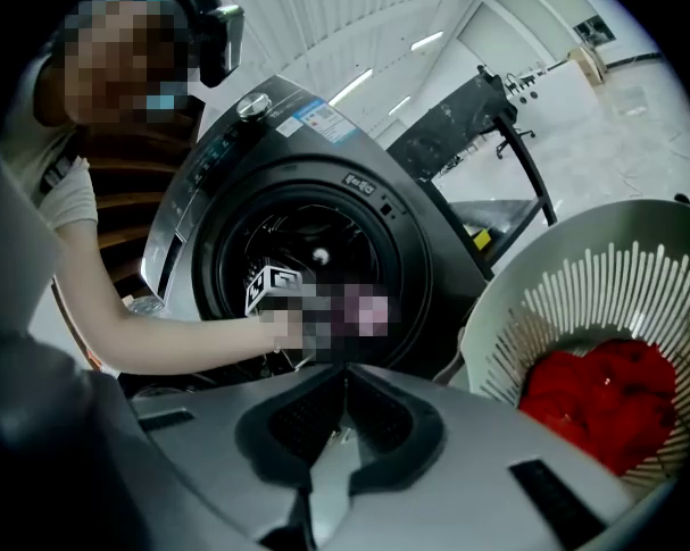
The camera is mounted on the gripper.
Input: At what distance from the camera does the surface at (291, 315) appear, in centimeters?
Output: around 26.4 centimeters
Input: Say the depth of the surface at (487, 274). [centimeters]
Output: around 51.3 centimeters
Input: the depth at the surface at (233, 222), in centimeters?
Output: around 28.3 centimeters
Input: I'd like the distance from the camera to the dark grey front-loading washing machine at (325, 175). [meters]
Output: around 0.275 meters
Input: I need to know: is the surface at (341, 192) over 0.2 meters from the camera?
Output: yes
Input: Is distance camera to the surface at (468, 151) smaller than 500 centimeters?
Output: yes
